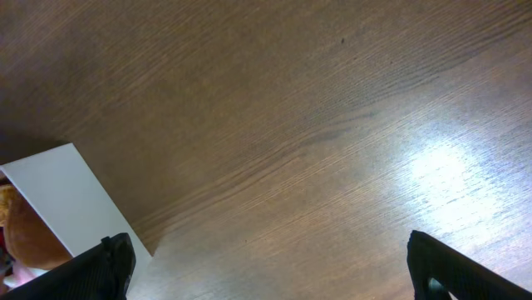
Q1. how far till the fingertips are even with the brown plush seen at (36, 248)
(in inches) Roughly is fine. Tell me briefly.
A1. It's 6 inches.

Q2. I need to point straight at the brown plush seen at (36, 248). How much left/right, how much up/down (inches)? Roughly is fine. Tell me briefly.
A2. Correction is 10 inches to the left and 6 inches down.

